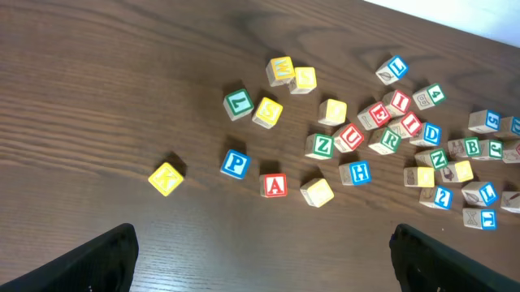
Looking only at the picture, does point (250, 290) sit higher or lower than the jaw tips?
lower
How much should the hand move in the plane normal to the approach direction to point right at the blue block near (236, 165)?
3.3cm to the left; 9.9cm down
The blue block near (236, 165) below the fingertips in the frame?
no
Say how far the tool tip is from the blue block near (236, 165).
about 24.5cm
